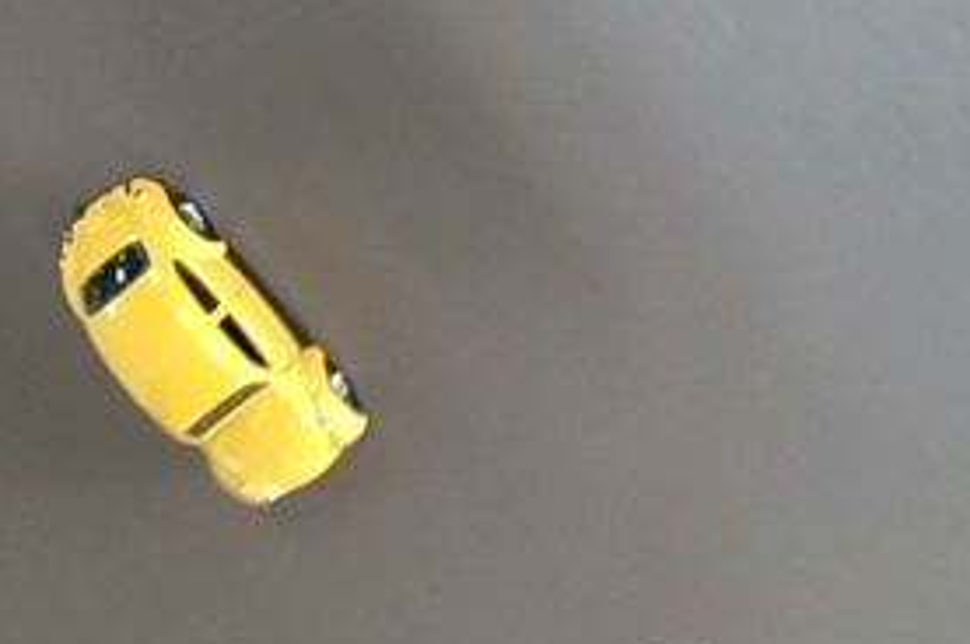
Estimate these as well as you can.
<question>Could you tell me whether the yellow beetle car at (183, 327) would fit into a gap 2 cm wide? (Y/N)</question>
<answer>N</answer>
